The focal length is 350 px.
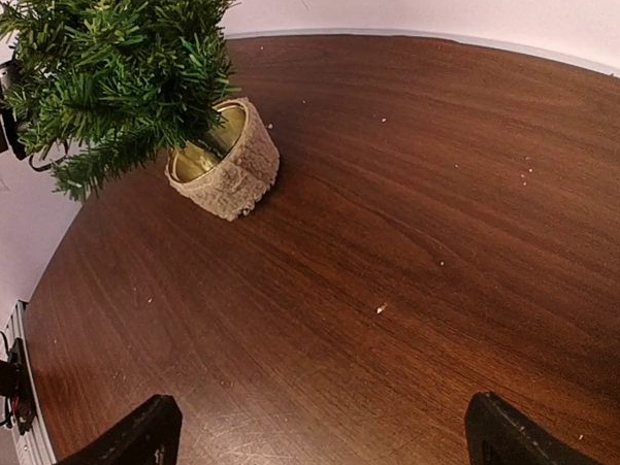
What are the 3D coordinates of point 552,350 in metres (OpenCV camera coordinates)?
(0.145, 0.071, 0.167)

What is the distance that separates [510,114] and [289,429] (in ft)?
0.995

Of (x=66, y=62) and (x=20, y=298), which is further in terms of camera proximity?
(x=20, y=298)

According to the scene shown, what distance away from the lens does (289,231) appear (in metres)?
0.302

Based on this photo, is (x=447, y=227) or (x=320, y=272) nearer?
(x=447, y=227)

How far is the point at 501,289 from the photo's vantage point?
200mm

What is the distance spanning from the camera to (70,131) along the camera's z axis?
0.164m

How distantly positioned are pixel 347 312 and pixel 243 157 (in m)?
0.153

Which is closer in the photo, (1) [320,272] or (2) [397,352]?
(2) [397,352]

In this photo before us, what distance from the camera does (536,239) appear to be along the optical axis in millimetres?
201

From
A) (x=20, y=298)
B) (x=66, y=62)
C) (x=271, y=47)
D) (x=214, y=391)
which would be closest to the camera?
(x=66, y=62)

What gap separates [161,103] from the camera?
185mm

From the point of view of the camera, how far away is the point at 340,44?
40.9cm

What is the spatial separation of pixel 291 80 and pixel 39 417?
2.007ft

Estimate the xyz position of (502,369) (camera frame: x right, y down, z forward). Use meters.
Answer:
(0.116, 0.083, 0.178)

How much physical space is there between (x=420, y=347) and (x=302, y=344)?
86 millimetres

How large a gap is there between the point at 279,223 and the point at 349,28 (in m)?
0.311

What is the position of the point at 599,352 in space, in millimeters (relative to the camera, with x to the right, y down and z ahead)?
(173, 72, 150)

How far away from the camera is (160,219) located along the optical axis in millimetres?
410

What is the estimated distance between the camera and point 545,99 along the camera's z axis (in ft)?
0.794

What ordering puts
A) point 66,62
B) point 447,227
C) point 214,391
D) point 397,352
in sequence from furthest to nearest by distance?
1. point 214,391
2. point 447,227
3. point 397,352
4. point 66,62

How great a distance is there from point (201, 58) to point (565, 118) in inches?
10.94

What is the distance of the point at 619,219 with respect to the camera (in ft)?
0.573
